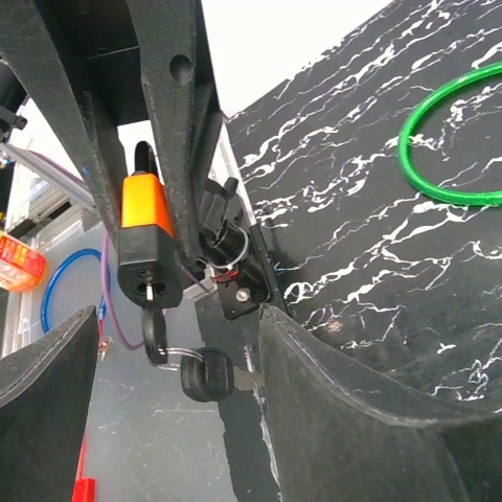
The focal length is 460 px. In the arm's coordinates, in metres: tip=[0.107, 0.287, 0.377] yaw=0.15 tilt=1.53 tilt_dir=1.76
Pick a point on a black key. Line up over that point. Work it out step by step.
Black key: pixel (206, 375)
Going straight down, the gripper lands at: (427, 479)
Error right in the picture: about -0.015 m
Error up in the picture: about -0.004 m
Picture right, in the arm's axes = (cos(yaw), sin(yaw)) = (cos(0.15), sin(0.15)) = (0.989, 0.149)
Picture up, in the arm's axes = (-sin(yaw), cos(yaw)) = (-0.149, 0.989)
Move = error right * picture right + error up * picture up = -0.015 * (0.989, 0.149) + (-0.004) * (-0.149, 0.989) = (-0.014, -0.006) m
Goal = tip + move = (0.107, 0.287) + (-0.014, -0.006) = (0.093, 0.281) m
Length of the move = sqrt((-0.014)^2 + (-0.006)^2) = 0.015 m
Lined up already (within 0.02 m)? 0.015 < 0.02, so yes
